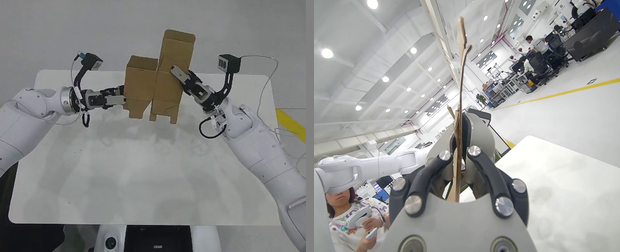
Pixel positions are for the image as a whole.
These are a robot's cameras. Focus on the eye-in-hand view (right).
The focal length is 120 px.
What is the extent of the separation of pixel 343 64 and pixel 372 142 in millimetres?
3121

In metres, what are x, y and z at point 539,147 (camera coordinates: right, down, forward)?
(0.295, 0.088, 0.490)

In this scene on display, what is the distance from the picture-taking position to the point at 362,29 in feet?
7.91

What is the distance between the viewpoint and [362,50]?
2.84m

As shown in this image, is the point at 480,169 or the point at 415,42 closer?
the point at 480,169

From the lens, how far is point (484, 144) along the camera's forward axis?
9.2cm

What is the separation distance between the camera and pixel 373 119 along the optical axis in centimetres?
520.4

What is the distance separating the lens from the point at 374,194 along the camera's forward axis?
382.1 centimetres

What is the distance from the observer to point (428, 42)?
392.3 cm

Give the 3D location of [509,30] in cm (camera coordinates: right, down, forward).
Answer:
(207.0, -463.5, 540.2)

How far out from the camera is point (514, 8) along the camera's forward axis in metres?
4.43

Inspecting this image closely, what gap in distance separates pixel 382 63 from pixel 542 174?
4701mm

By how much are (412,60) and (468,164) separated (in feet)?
16.79

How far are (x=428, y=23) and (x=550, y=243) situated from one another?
4.58 metres

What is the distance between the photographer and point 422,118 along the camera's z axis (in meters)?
6.86

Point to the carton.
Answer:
[460,94]

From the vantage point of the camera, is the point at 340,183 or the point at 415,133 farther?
the point at 415,133

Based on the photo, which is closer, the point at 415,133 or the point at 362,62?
the point at 362,62
